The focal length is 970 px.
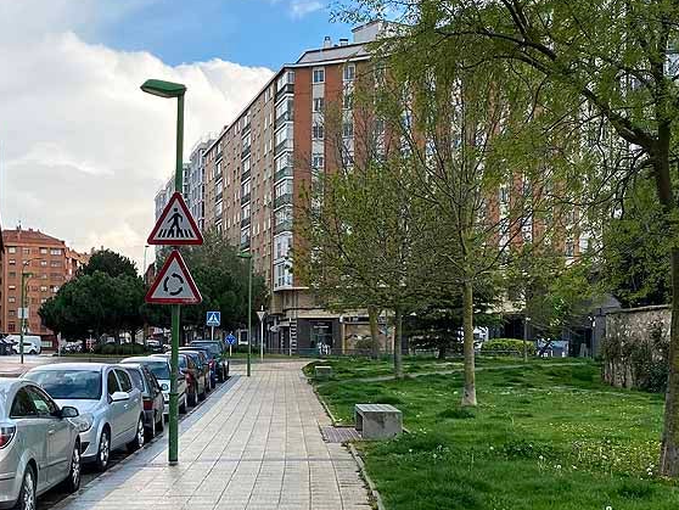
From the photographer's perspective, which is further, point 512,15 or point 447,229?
point 447,229

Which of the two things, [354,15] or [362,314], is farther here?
[362,314]

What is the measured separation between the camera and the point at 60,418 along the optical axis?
424 inches

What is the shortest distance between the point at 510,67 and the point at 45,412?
22.7 feet

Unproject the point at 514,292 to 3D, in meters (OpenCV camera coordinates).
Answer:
(6.49, 1.49, 37.85)

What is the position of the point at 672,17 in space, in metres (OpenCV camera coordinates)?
(3.25, -2.32, 10.38)

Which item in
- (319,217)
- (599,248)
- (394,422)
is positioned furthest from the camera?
(319,217)

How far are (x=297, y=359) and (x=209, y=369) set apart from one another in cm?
3476

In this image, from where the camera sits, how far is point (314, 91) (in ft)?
263

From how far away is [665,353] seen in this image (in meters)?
26.6

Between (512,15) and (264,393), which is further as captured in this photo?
(264,393)

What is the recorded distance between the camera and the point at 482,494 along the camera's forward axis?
9680 millimetres

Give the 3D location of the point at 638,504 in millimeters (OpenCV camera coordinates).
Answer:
(2709, 2299, 9150)

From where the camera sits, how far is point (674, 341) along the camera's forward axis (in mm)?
11461

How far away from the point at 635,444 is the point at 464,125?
11.8 metres

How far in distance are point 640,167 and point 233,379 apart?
105 ft

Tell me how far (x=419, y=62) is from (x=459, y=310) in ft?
117

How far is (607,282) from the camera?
1301 centimetres

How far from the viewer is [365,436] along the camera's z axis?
1678 centimetres

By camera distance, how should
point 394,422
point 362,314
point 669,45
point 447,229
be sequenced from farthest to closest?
point 362,314 → point 447,229 → point 394,422 → point 669,45

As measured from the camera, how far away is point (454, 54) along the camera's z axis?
38.7ft

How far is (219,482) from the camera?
1186 centimetres

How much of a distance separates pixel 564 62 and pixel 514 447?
5.04 metres
